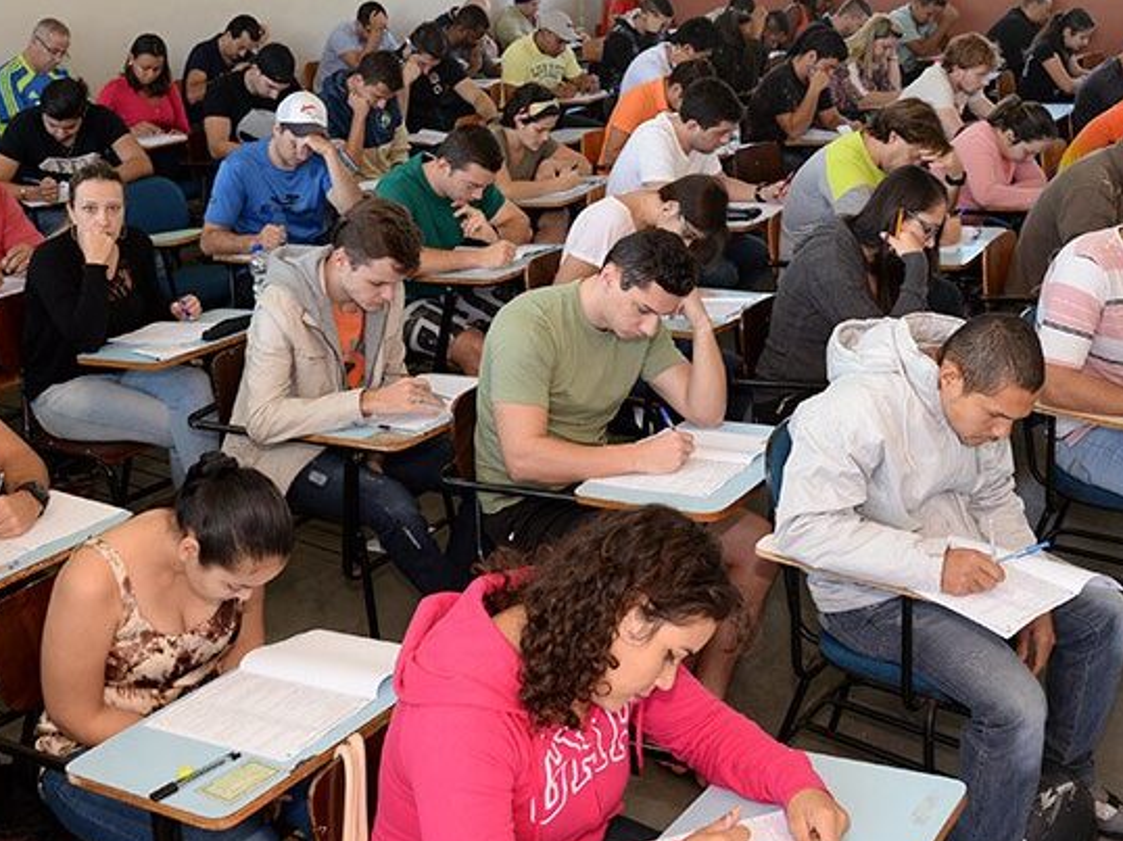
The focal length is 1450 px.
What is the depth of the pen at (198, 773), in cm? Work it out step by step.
Edge pixels: (150, 799), (236, 752)
Physical size parallel to the image plane ≈ 15.0 cm
Apparent size = sqrt((236 - 150)^2 + (799 - 752)^2) = 98 px
Depth = focal length * physical size / apparent size = 1450 * 15.0 / 98 = 221.9 cm
